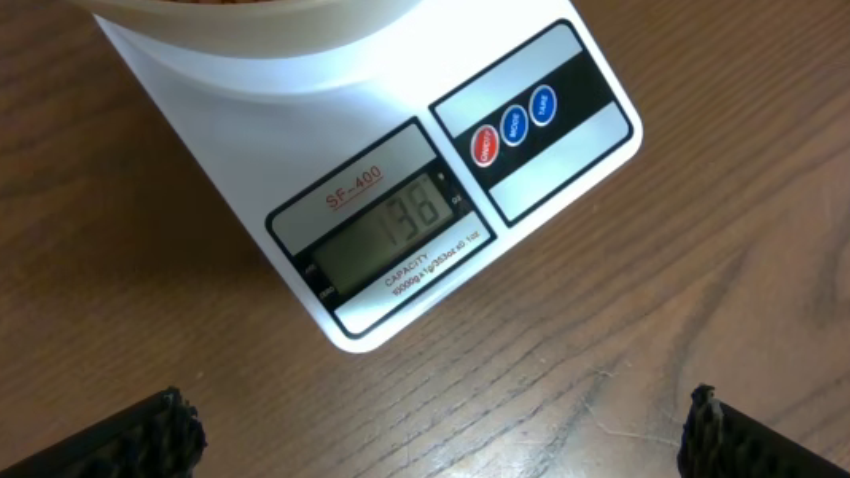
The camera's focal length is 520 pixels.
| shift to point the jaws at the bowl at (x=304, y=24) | Left 2.9 cm, up 6.6 cm. |
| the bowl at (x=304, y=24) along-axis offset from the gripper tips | 5.0 cm. |
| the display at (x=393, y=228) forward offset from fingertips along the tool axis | 10.5 cm. |
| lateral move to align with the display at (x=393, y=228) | Left 1.8 cm. |
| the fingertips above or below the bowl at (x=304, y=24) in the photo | Below. |
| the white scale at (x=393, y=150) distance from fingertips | 12.0 cm. |
